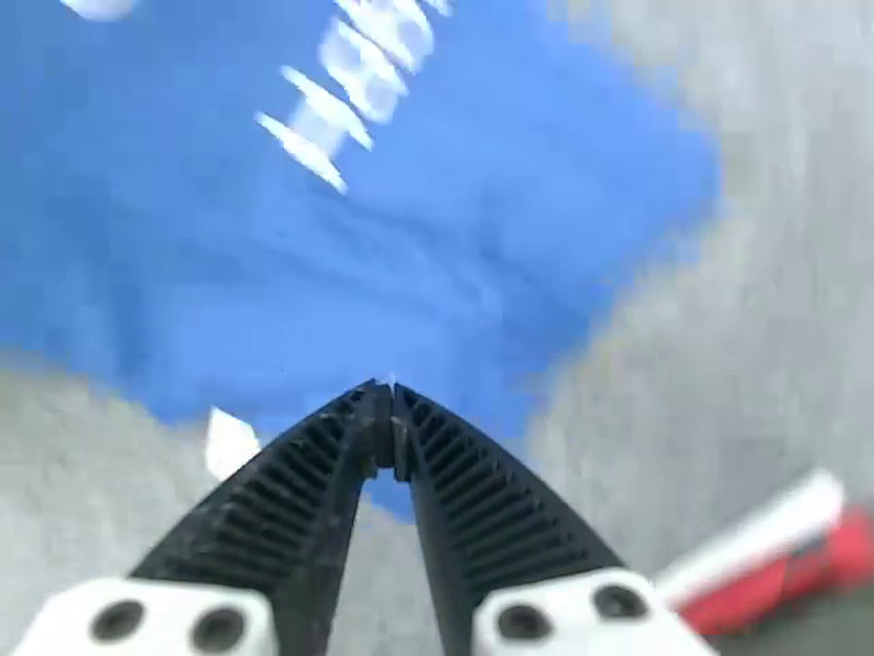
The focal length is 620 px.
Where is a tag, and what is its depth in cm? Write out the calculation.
Position in the image: (230, 440)
Endpoints: (203, 457), (244, 422)
Span in pixels = √((244 - 203)² + (457 - 422)²) = 54 px
True span ≈ 2.1 cm
Distance = focal length · true span / span in pixels = 620 · 2.1 / 54 = 24.1 cm
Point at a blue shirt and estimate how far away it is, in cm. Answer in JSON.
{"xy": [275, 233], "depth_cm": 19.9}
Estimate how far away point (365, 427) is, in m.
0.118
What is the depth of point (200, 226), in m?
0.197
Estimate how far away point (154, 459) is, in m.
0.225
